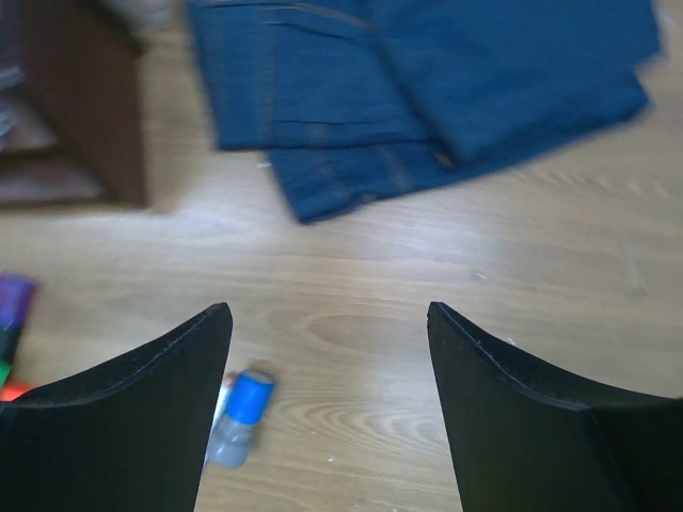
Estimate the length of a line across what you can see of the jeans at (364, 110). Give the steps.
Actual size ≈ 31.2 cm
Edge pixels: (211, 110), (638, 110)
Apparent size = 638 − 211 = 427 px
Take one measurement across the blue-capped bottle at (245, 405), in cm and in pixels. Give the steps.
Actual size ≈ 6.9 cm
Edge pixels: (222, 464), (259, 371)
Apparent size = √((259 − 222)² + (464 − 371)²) = 100 px
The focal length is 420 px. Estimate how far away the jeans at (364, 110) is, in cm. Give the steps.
Distance = focal length × actual size ÷ apparent size = 420 × 31.2 ÷ 427 = 30.7 cm
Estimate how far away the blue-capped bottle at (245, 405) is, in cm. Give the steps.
Distance = focal length × actual size ÷ apparent size = 420 × 6.9 ÷ 100 = 29.0 cm
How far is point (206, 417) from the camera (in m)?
0.125
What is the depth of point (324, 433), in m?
0.327
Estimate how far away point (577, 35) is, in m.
0.293
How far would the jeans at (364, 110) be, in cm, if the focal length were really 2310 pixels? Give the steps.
Distance = focal length × actual size ÷ apparent size = 2310 × 31.2 ÷ 427 = 168.8 cm
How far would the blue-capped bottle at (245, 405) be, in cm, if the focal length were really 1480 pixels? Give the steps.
Distance = focal length × actual size ÷ apparent size = 1480 × 6.9 ÷ 100 = 102.1 cm
